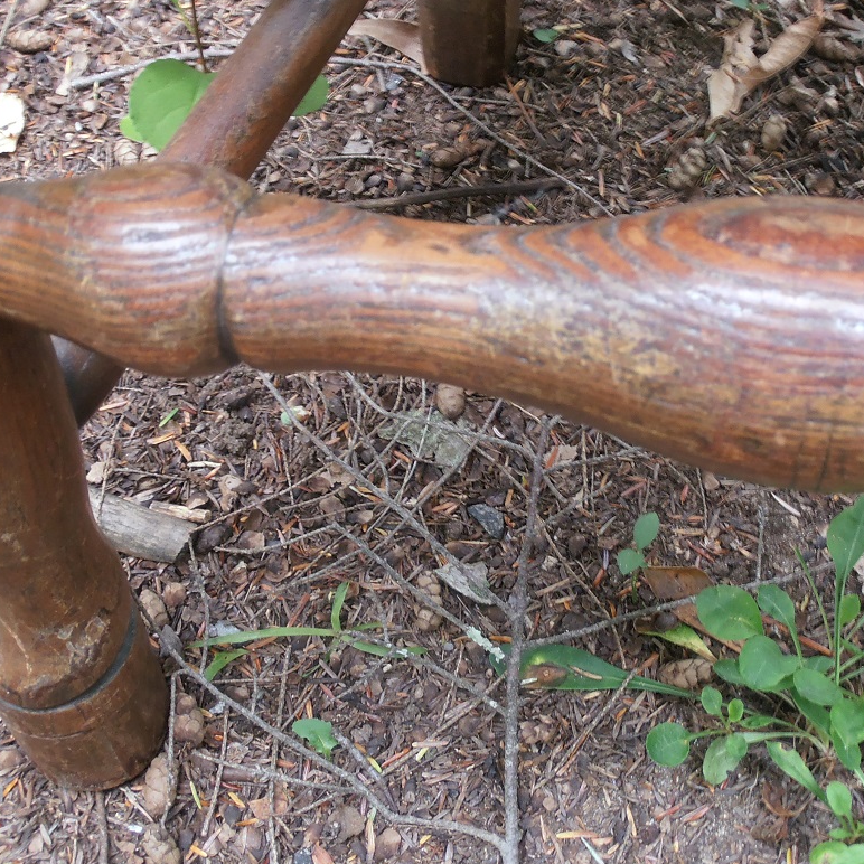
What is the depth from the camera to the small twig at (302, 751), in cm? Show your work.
Edges: (162, 650), (507, 850)
True size across the view ≈ 11.4 cm
Size in the image = √((507 − 162)² + (850 − 650)²) = 399 px
Focal length ≈ 1360 px
Distance = focal length × true size / size in the image = 1360 × 11.4 / 399 = 38.9 cm
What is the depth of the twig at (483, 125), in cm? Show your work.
Edges: (335, 57), (603, 204)
True size across the view ≈ 14.3 cm
Size in the image = √((603 − 335)² + (204 − 57)²) = 306 px
Distance = focal length × true size / size in the image = 1360 × 14.3 / 306 = 63.6 cm
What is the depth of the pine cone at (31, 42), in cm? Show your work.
Edges: (6, 40), (56, 40)
True size across the view ≈ 2.3 cm
Size in the image = 56 − 6 = 50 px
Distance = focal length × true size / size in the image = 1360 × 2.3 / 50 = 62.6 cm
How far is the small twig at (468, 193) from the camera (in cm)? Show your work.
Edges: (348, 204), (563, 181)
True size across the view ≈ 9.5 cm
Size in the image = √((563 − 348)² + (204 − 181)²) = 216 px
Distance = focal length × true size / size in the image = 1360 × 9.5 / 216 = 59.8 cm
